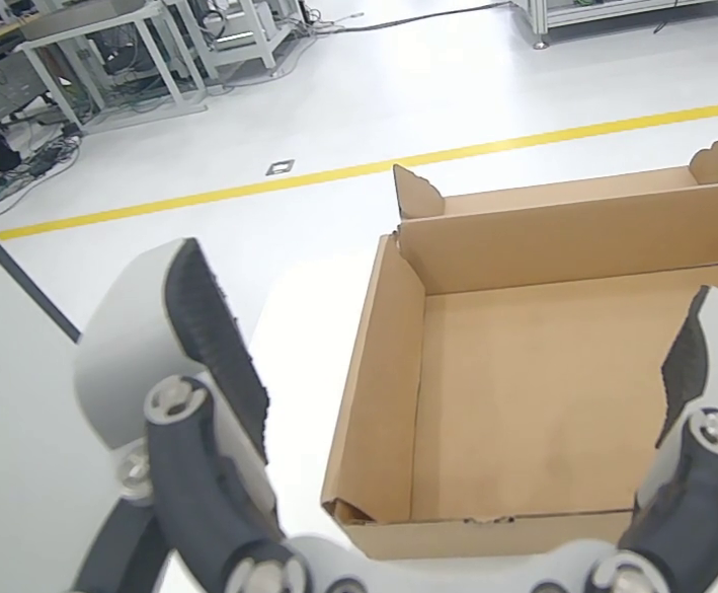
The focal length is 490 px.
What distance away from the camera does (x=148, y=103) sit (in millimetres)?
3653

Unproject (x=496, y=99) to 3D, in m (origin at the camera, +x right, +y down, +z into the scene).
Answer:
(0.676, -0.981, 2.281)

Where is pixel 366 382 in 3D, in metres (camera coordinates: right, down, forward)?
(0.004, 0.048, 0.278)

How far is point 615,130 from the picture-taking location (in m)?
1.818

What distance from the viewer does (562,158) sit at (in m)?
1.784

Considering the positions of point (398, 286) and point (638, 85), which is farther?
point (638, 85)

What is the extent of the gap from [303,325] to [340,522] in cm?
22.7

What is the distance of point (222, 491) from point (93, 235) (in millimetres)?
2639

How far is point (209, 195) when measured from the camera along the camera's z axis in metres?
2.383

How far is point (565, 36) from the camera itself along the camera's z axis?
103.39 inches

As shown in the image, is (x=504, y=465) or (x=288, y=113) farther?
(x=288, y=113)

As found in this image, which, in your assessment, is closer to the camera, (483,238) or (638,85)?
(483,238)

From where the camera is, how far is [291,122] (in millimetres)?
2771

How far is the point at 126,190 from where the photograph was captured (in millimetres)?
2692

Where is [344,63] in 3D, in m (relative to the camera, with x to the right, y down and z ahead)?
(-0.106, -1.590, 3.260)

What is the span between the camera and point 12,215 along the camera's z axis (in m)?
2.873

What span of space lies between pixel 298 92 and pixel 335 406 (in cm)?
305.6

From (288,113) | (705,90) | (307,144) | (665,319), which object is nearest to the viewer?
(665,319)

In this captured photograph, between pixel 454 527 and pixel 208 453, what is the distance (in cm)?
16.9

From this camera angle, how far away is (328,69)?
10.685 feet

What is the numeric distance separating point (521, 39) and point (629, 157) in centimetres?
155.2

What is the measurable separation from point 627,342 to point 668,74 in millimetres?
2399

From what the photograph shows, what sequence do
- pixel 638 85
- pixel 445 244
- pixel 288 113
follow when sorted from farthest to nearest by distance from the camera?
pixel 288 113
pixel 638 85
pixel 445 244
